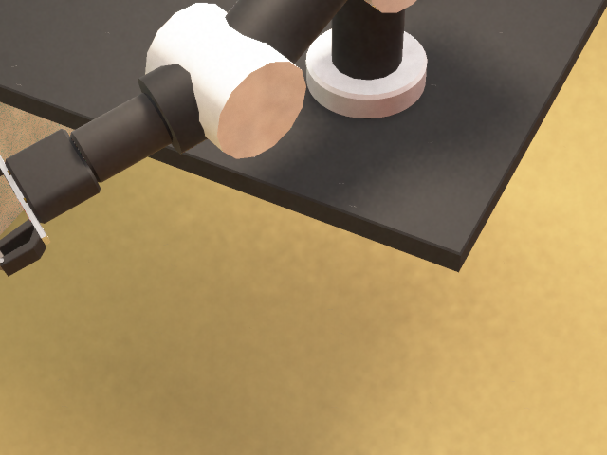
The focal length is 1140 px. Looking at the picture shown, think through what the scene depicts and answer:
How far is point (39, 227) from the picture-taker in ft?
3.29

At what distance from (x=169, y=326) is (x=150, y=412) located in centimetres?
16.8

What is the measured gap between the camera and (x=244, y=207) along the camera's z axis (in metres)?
2.07

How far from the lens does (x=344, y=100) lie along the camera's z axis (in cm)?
123.6

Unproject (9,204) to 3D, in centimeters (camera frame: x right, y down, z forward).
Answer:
(-51.9, -4.1, 203.2)

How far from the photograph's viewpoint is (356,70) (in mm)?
1239

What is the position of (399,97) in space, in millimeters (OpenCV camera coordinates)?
(104, -141, 1238)

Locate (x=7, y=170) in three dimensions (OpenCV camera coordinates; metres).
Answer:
(-0.266, -0.052, 1.031)

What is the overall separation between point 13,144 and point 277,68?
1.08m

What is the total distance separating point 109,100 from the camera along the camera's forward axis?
1.28 metres

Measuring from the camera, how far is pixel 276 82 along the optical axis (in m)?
1.02

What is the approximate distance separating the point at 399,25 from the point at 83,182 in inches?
15.67

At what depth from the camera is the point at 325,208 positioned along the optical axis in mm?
1172

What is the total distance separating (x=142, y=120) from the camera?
1.02 m

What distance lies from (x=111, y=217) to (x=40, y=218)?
105.4cm

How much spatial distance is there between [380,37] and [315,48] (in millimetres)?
103

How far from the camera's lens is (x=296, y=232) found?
2.03 meters
